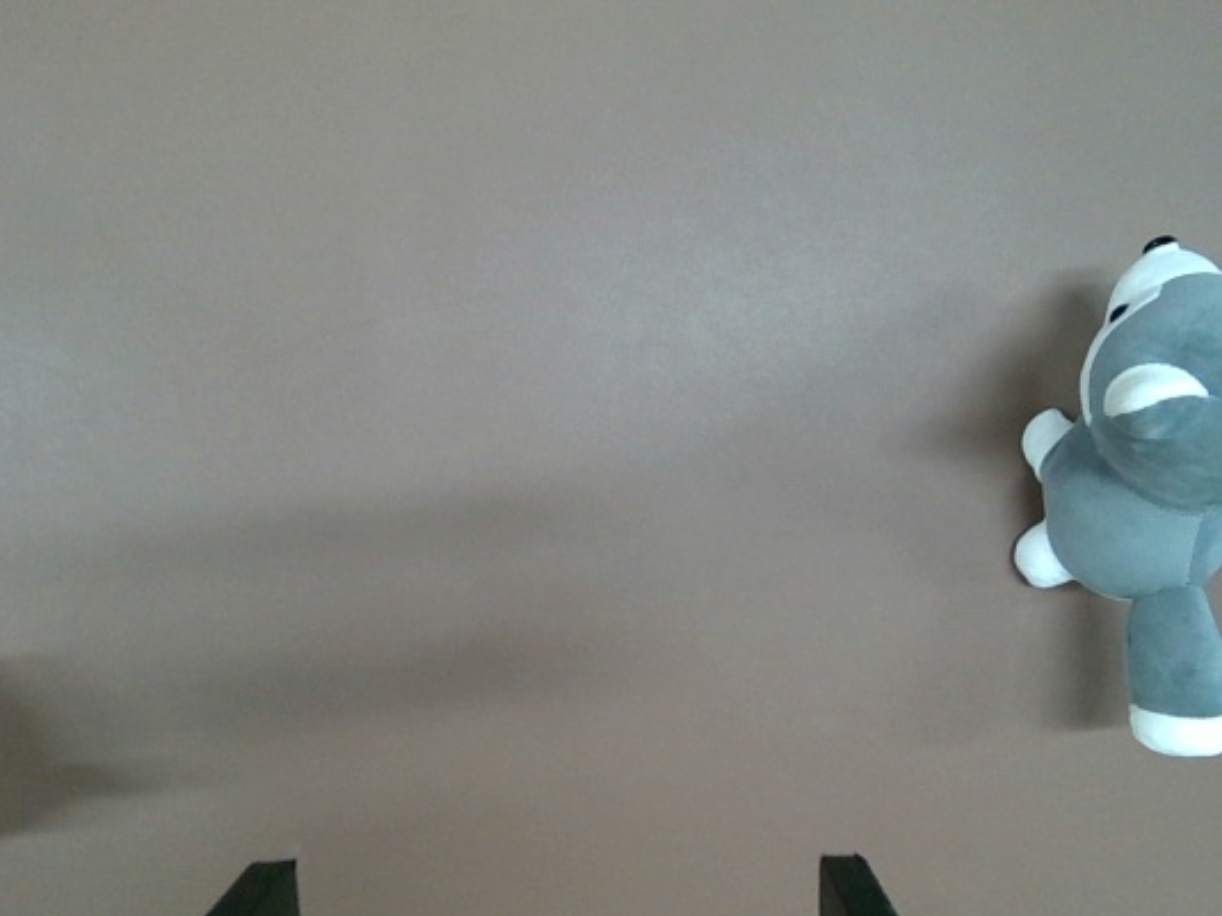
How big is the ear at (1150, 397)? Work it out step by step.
True size ≈ 3.6 cm
Edge pixels: (1123, 370), (1180, 426)
Size in the image = √((1180 - 1123)² + (426 - 370)²) = 80 px
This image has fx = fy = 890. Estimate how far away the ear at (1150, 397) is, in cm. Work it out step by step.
Depth = focal length · true size / size in the image = 890 · 3.6 / 80 = 40.0 cm
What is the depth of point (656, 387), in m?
0.538
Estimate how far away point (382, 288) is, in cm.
52.4
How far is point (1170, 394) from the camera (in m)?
0.394
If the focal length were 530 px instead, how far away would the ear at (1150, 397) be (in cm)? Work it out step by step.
Depth = focal length · true size / size in the image = 530 · 3.6 / 80 = 23.9 cm
